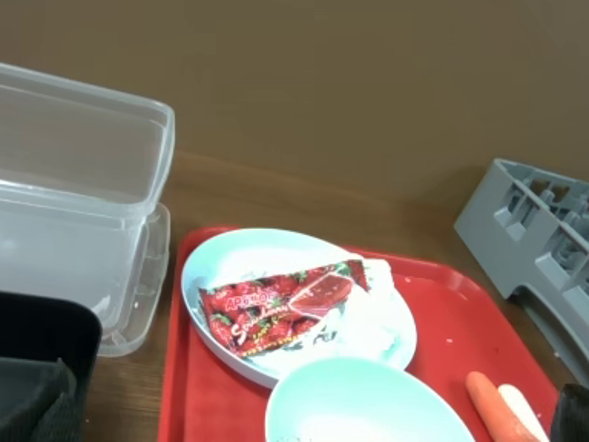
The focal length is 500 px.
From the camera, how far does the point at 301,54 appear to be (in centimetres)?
55.4

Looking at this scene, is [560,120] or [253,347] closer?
[253,347]

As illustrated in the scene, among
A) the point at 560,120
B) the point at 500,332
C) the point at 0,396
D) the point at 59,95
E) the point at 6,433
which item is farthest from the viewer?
the point at 560,120

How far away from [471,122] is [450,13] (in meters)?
0.13

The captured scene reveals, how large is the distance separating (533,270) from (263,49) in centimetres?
36.7

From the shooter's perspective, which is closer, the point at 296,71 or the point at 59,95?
the point at 59,95

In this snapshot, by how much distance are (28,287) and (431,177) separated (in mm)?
479

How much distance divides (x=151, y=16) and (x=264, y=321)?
360 millimetres

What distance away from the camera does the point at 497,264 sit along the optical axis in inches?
21.20

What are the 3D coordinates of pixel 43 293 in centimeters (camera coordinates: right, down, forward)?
(-16.6, 4.8, 33.4)

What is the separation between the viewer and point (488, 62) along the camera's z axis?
1.859 ft

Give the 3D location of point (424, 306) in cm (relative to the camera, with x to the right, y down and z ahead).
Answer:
(12.0, 7.9, 45.4)

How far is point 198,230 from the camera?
0.43 metres

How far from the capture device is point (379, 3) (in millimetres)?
531

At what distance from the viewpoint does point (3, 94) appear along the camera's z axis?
1.298 feet

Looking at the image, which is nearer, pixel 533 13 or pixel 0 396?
pixel 0 396

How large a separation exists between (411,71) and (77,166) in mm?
369

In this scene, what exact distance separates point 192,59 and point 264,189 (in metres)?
0.16

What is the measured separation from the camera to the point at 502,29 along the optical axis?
549 millimetres

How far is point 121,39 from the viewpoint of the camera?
1.764 feet

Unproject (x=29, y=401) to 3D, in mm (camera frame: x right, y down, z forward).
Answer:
(-44, 30, 83)

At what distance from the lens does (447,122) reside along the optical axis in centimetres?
60.1

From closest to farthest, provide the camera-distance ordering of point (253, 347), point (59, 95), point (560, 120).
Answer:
point (253, 347) < point (59, 95) < point (560, 120)
